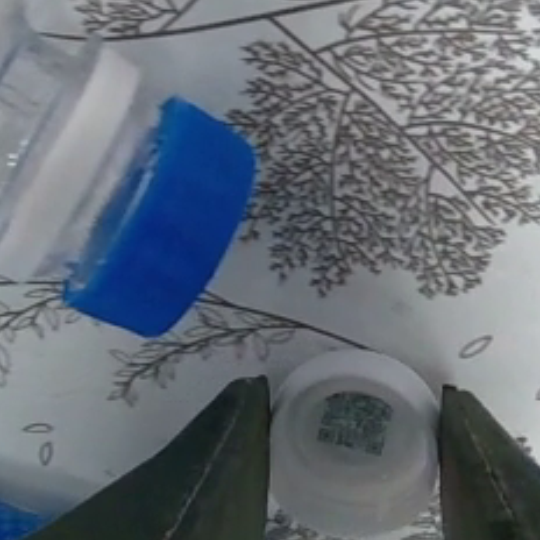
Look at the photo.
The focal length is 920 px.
1. Is the blue cap seen at (166, 229) more than 3 cm in width? True or false?
False.
2. State which way the blue cap seen at (166, 229) must move sideways for it to be horizontally centred in the photo.
Right.
